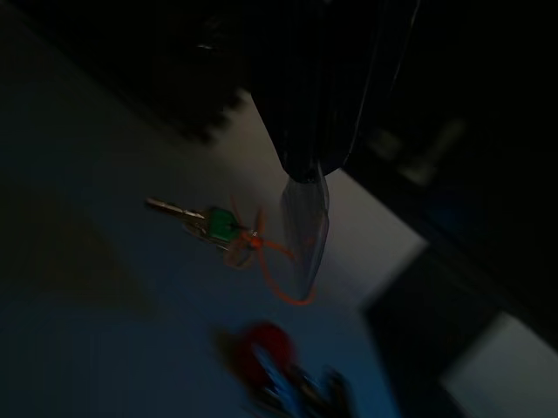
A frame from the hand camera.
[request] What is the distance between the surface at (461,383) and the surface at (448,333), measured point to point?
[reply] Roughly 13.7cm.
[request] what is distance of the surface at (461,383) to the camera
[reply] Roughly 82.4cm.
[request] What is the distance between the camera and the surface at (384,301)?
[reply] Roughly 80.2cm.
